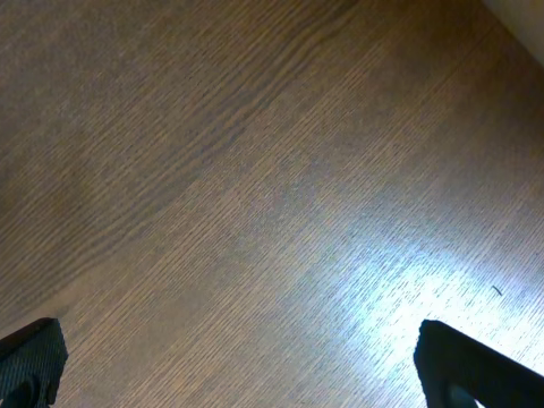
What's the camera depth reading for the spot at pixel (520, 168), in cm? ~30.0 centimetres
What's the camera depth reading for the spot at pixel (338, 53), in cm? ~27.2 centimetres
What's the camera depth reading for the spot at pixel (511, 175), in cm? ~29.8 centimetres
